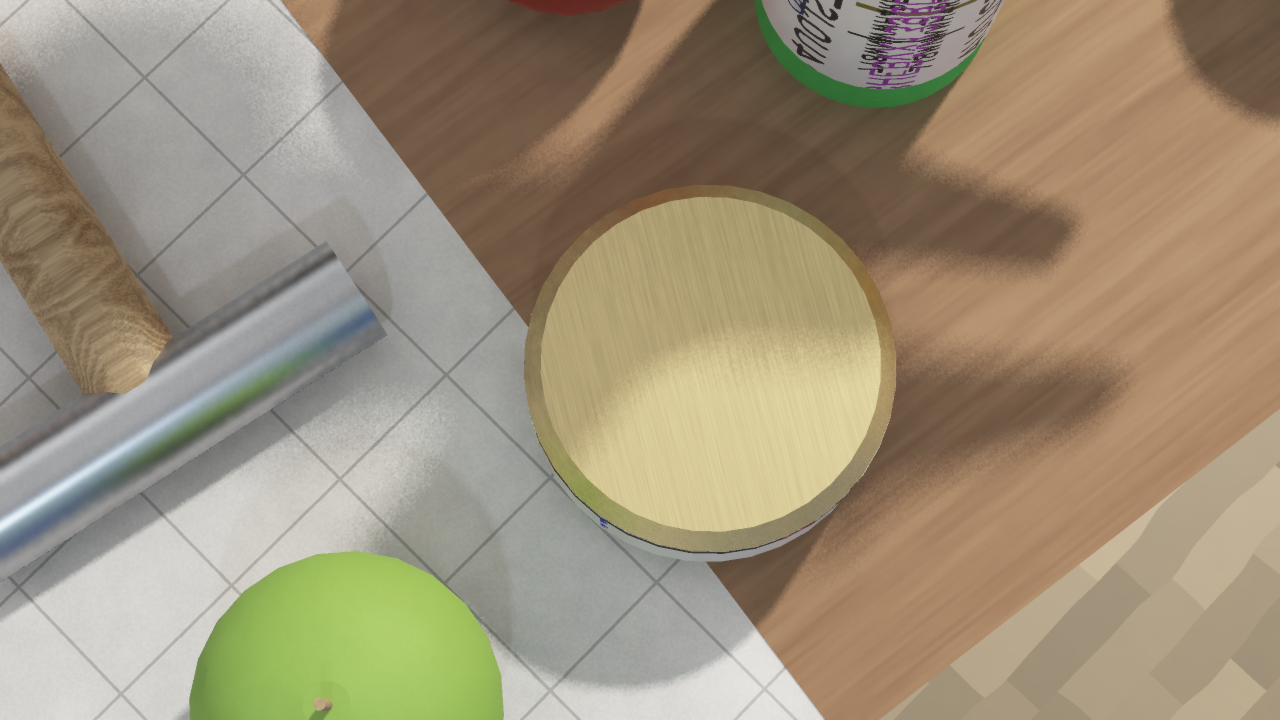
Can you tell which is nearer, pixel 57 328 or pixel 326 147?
pixel 57 328

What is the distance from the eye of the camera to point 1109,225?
1.650 ft

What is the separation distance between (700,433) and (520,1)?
11.3cm

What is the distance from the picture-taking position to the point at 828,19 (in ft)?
1.509

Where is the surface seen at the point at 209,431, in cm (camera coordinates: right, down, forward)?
(-10.0, 1.7, 47.3)

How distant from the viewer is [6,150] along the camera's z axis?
0.480m

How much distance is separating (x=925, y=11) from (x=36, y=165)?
0.689 ft

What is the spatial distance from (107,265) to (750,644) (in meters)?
0.176

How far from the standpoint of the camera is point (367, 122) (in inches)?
19.97

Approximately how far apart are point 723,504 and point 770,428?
20 millimetres

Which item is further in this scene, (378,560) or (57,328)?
(57,328)

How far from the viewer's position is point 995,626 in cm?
48.5

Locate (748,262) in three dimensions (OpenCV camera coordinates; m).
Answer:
(0.025, -0.022, 0.465)

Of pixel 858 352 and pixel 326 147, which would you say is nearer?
pixel 858 352

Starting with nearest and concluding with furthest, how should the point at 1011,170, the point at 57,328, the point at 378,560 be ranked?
the point at 378,560
the point at 57,328
the point at 1011,170

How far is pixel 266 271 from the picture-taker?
500 millimetres

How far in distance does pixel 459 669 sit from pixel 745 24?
182 millimetres

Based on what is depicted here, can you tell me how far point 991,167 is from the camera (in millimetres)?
505

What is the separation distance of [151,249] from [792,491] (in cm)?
17.0

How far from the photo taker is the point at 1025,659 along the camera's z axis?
1104 millimetres

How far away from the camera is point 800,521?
0.457 metres

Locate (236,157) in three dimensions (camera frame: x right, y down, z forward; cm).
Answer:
(-10.0, -5.0, 50.6)

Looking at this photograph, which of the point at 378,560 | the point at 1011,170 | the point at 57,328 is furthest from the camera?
the point at 1011,170
